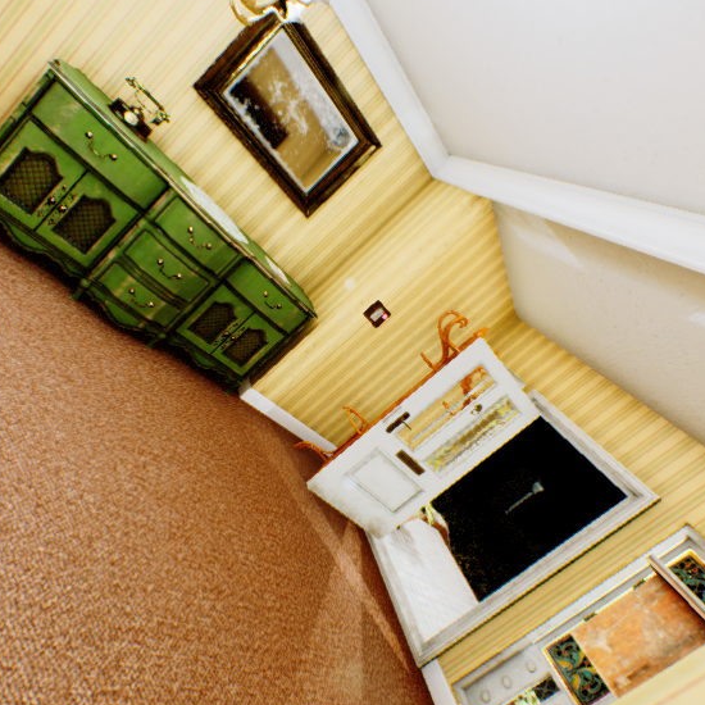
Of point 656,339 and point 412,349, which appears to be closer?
point 656,339

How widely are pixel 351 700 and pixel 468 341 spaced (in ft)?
10.1

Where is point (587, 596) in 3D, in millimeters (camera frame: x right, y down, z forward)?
(1733, 1804, 2961)

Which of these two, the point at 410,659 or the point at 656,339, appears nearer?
the point at 656,339

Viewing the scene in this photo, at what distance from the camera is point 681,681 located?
1.30 metres

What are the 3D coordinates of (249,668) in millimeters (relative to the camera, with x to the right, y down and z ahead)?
(-527, 1615, 2024)

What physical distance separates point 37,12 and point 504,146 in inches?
136

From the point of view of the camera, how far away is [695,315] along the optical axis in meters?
2.50

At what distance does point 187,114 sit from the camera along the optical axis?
350cm

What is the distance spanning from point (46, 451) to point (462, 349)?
3.44m

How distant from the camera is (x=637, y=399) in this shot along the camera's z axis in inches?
138

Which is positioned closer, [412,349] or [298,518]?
[298,518]

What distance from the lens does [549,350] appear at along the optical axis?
14.2ft

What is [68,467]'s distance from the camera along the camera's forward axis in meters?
2.04

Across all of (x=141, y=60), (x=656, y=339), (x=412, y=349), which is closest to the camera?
(x=656, y=339)

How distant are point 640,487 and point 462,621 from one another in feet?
5.79

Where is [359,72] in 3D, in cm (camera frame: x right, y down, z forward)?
(6, -247, 374)

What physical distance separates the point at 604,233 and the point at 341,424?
3282 millimetres

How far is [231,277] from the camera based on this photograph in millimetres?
3472

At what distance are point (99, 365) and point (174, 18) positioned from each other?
2.66 meters

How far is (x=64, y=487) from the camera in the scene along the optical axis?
6.39 ft

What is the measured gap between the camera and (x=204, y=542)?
2.40 metres

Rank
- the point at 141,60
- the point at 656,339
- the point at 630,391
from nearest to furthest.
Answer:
the point at 656,339 < the point at 141,60 < the point at 630,391
